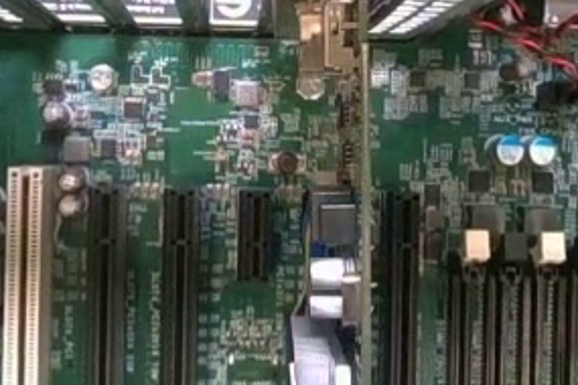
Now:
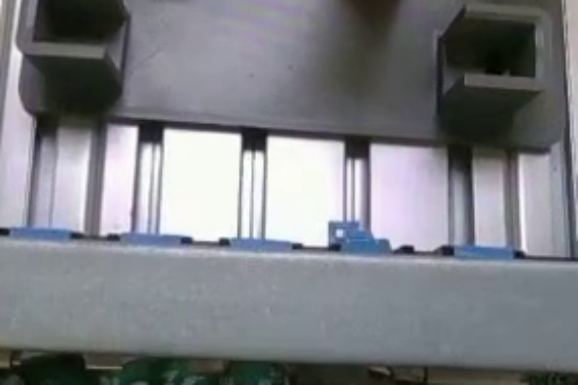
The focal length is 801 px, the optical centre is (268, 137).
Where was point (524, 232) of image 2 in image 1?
out of view
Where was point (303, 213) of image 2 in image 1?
out of view
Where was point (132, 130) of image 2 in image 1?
out of view
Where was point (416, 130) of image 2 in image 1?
out of view
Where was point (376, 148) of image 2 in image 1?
out of view
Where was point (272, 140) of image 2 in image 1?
out of view
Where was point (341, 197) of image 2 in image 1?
out of view
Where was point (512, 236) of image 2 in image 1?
out of view
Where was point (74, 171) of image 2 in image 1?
out of view
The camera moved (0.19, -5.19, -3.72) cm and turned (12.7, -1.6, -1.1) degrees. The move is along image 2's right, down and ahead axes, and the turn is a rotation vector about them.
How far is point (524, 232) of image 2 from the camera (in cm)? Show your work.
In image 1: out of view, so can't triangulate
Depth by eye ≈ 30.1 cm
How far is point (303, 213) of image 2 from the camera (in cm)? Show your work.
In image 1: out of view, so can't triangulate
Depth by eye ≈ 30.0 cm
